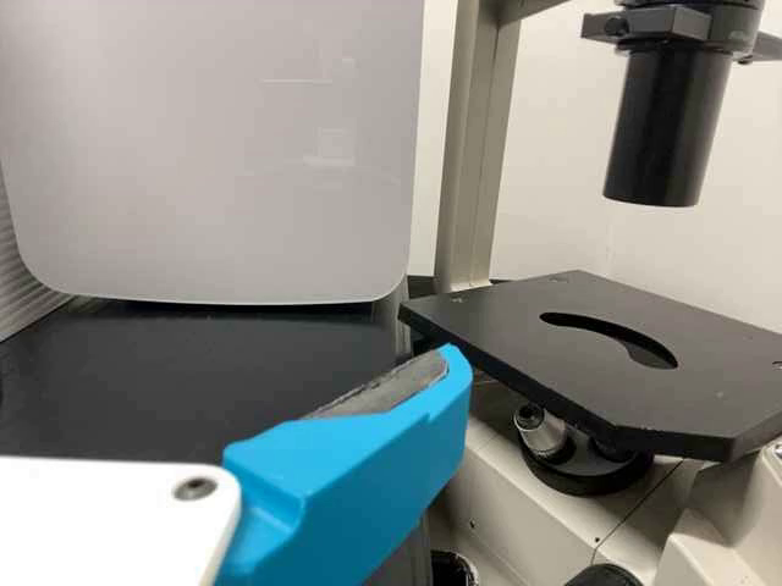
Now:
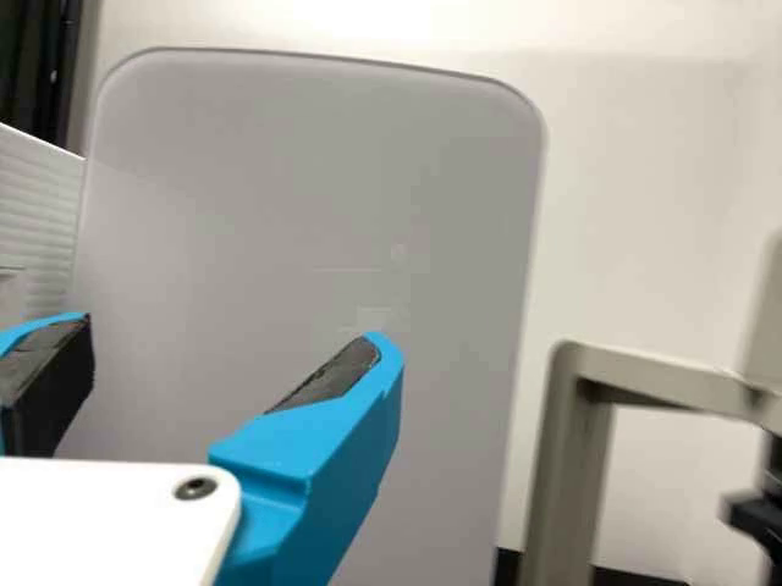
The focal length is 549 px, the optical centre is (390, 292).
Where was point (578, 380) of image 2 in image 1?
[483, 0]
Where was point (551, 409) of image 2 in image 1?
[460, 37]
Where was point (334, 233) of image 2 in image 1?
out of view
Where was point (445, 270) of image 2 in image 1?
out of view
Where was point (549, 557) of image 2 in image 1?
[460, 176]
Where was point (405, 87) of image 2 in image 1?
out of view
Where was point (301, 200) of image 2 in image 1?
out of view
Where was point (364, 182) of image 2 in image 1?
out of view
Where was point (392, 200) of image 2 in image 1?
out of view
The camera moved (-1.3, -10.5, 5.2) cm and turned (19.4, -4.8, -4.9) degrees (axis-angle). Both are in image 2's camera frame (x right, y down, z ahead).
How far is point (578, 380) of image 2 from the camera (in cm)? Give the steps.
Same point in image 1: (483, 0)
Lens distortion: small
Without the rotation = (483, 0) rotated by (-19.4, 4.8, 4.9) degrees = (534, 215)
Shift in y = 215 - 380 = -165 px
Pixels from centre = 215 - 292 = -77 px
Depth = (focal length · move down - pixels from centre · move ahead) / shift = (549 · (-10.5) - (-77) · 5.2) / (-165) = (-5764.5 - (-400.4)) / (-165) = -5364.1 / (-165) = 32.5 cm
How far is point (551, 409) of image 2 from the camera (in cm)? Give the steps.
Same point in image 1: (460, 37)
Lens distortion: small
Without the rotation = (460, 37) rotated by (-19.4, 4.8, 4.9) degrees = (512, 245)
Shift in y = 245 - 409 = -164 px
Pixels from centre = 245 - 292 = -47 px
Depth = (focal length · move down - pixels from centre · move ahead) / shift = (549 · (-10.5) - (-47) · 5.2) / (-164) = (-5764.5 - (-244.4)) / (-164) = -5520.1 / (-164) = 33.7 cm
